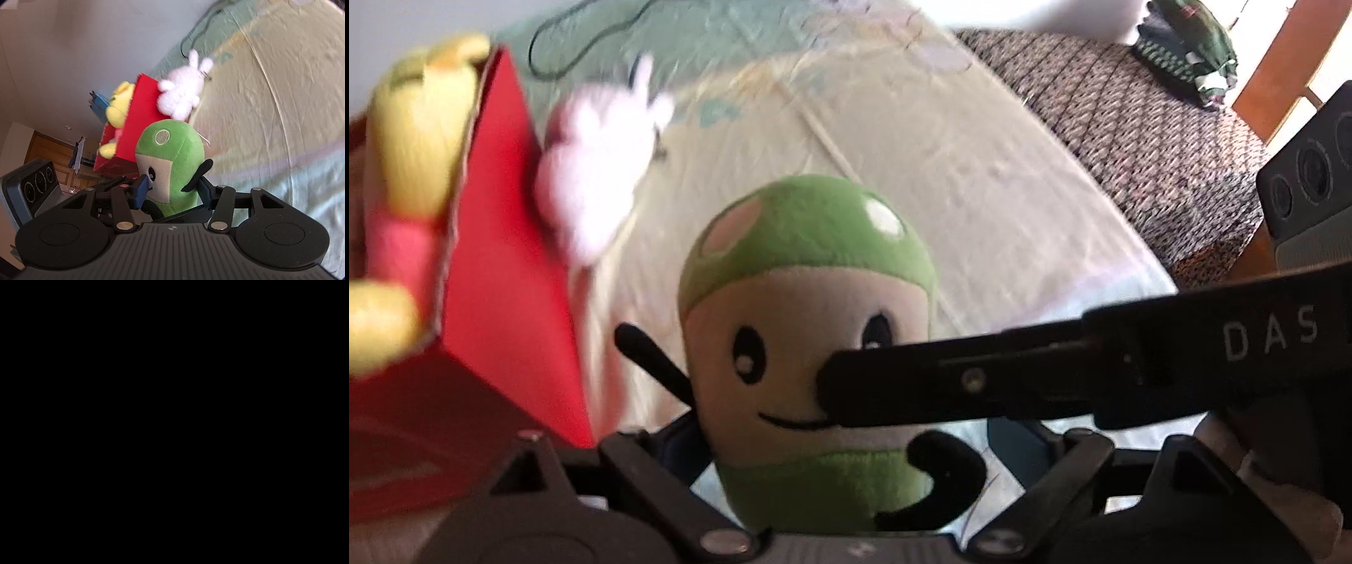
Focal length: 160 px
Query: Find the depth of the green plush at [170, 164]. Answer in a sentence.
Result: It's about 13.4 cm away.
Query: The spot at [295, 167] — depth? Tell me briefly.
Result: 13.4 cm, roughly.
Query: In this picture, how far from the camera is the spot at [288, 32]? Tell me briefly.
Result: Roughly 17.2 cm.
